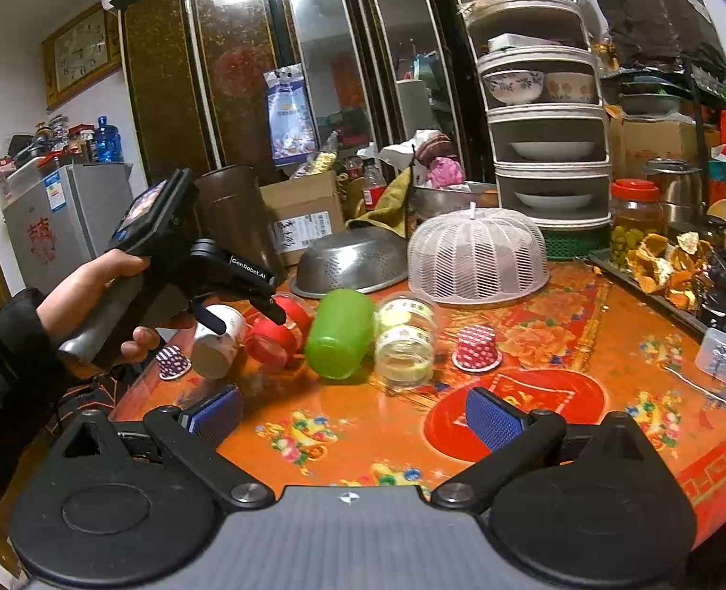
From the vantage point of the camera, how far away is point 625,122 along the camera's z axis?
696 mm

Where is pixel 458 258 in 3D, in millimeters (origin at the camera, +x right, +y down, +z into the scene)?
(123, -48, 441)

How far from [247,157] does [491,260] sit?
1018 millimetres

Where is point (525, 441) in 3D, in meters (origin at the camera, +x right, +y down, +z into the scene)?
(0.039, 0.035, 0.072)

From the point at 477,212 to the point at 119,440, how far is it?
516mm

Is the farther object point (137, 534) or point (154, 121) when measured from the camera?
point (154, 121)

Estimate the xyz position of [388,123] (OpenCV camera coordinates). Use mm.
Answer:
(96, -621, 1168)

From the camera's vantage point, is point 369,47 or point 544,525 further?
point 369,47

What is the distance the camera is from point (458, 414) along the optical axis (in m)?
0.283

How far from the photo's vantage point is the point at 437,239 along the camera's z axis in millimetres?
471

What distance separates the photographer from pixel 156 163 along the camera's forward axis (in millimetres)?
1109

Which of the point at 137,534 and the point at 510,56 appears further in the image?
the point at 510,56

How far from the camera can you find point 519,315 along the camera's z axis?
16.05 inches

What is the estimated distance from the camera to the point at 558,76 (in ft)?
1.411

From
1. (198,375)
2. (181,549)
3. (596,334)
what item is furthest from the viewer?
(198,375)

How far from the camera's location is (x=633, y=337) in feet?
1.003

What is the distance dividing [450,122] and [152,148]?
3.693 feet

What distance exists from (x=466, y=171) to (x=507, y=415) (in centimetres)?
128.4

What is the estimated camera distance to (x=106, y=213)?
1.283 meters

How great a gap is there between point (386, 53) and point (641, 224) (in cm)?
106.4

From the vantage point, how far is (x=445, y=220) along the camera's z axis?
0.509m

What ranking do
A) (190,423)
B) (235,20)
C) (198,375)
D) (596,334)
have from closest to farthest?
(190,423)
(596,334)
(198,375)
(235,20)

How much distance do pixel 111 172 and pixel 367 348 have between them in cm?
175.7
